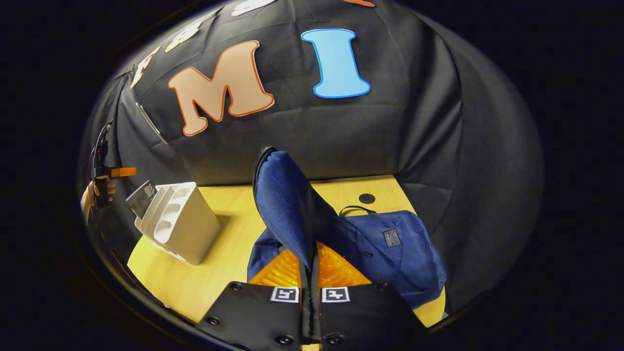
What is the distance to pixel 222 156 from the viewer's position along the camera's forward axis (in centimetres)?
52.6

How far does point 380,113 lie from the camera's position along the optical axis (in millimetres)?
397

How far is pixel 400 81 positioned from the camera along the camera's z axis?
0.320 m

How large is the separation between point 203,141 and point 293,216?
58.0cm

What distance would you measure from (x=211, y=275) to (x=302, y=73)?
669 millimetres

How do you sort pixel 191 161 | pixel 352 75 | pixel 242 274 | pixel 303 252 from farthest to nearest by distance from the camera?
pixel 191 161 → pixel 352 75 → pixel 242 274 → pixel 303 252

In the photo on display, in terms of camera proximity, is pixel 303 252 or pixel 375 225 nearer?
pixel 303 252

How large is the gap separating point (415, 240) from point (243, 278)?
39.7 centimetres

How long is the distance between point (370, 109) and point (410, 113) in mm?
140

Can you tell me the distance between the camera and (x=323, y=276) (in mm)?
83

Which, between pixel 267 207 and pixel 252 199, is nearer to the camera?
pixel 267 207

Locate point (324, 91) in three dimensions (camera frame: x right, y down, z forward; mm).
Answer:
(36, -278, 371)

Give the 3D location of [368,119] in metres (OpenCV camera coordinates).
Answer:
(0.168, -0.205, 0.415)

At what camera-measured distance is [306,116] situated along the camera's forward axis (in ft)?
1.388

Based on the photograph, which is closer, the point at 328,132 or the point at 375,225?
the point at 375,225

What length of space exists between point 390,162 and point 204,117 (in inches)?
27.06

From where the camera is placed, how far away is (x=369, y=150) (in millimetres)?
484

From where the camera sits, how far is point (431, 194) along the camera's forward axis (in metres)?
0.504

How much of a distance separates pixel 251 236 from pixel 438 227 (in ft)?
2.461

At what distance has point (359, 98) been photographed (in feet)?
1.230

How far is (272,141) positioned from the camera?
48.2cm

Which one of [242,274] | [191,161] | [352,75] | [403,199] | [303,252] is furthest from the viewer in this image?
[191,161]

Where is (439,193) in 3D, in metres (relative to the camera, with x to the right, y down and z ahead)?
(0.521, 0.063, 0.481)
